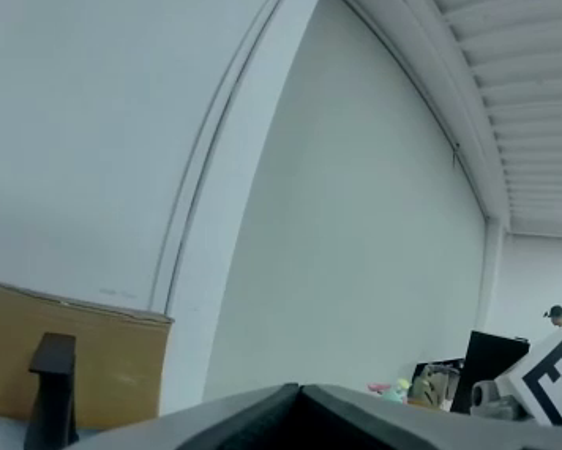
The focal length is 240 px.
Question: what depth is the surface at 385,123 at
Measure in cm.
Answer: 119.2 cm.

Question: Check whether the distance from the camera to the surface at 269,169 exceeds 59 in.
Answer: No.

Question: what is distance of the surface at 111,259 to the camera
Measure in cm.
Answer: 35.8 cm.

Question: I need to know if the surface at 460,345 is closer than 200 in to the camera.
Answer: Yes.

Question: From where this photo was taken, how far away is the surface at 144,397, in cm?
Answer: 31.8 cm.

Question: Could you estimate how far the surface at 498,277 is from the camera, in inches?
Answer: 108.1 in.

